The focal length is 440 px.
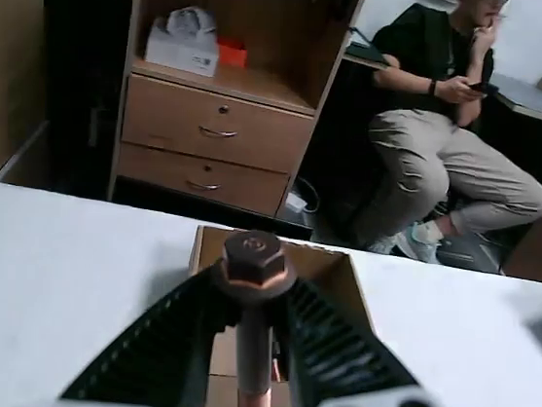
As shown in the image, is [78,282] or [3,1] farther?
[3,1]

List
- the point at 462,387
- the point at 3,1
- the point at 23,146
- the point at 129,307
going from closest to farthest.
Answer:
the point at 129,307 < the point at 462,387 < the point at 3,1 < the point at 23,146

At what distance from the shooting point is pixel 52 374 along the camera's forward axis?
1.009ft

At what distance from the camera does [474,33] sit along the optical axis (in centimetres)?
171.7

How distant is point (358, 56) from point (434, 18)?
44.9 cm

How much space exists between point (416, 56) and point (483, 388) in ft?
5.074

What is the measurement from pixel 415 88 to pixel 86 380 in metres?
1.736

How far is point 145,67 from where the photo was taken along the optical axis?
1125 mm

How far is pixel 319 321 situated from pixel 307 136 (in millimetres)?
1161

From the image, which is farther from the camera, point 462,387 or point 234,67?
point 234,67

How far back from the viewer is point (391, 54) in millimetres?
1745

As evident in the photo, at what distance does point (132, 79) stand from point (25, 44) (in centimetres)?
37.0

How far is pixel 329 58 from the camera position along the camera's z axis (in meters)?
1.191

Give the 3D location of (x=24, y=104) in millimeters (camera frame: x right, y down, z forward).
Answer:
(-726, -291, 1302)

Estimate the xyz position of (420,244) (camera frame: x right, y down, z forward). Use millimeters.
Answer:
(630, 174, 1847)

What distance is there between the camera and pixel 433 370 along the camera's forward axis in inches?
16.37

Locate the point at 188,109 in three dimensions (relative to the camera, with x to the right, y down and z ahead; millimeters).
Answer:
(-221, -251, 1172)

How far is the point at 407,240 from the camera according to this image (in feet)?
6.138

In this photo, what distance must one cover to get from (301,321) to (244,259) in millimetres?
22

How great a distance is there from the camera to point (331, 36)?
1195 mm

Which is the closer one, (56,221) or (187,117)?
(56,221)

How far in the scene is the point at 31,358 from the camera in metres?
0.313

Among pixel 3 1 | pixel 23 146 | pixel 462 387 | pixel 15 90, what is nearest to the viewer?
pixel 462 387
